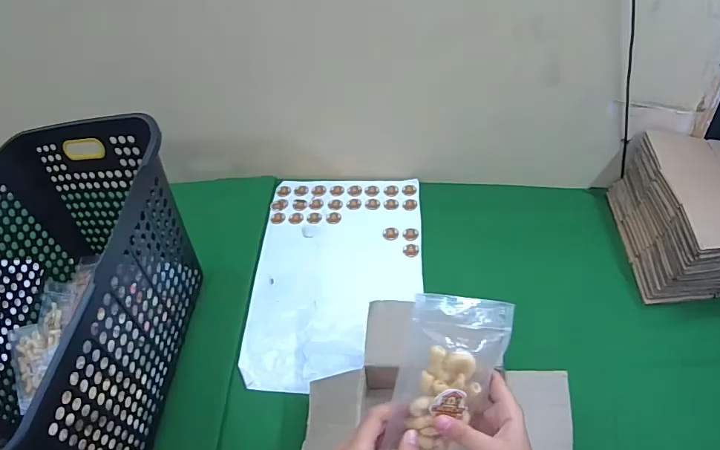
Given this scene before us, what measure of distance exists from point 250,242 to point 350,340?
30.5cm

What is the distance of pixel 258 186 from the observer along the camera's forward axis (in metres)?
1.032

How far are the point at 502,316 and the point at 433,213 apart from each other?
59.4 cm

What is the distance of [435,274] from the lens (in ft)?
2.792

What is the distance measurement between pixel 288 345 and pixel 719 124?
105.0cm

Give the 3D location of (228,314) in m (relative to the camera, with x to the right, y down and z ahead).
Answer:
(-0.242, 0.165, 0.805)

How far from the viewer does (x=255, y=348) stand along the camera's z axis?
76.2 cm

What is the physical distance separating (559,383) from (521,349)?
0.152m

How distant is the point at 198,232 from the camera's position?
0.944 meters

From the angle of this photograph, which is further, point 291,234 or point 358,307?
point 291,234

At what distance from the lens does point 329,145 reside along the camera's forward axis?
952 millimetres

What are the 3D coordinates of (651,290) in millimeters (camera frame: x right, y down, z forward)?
(591, 132, 778)

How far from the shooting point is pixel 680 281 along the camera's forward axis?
72.0 centimetres

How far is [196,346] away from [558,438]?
2.011 feet

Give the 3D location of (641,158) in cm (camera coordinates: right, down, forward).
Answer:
(60.9, -14.3, 84.3)

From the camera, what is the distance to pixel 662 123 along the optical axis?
0.810m

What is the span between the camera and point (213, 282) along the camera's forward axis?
2.785 feet

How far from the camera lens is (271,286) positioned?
33.68 inches

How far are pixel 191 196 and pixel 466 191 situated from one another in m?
0.642

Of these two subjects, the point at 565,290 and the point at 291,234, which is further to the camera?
the point at 291,234
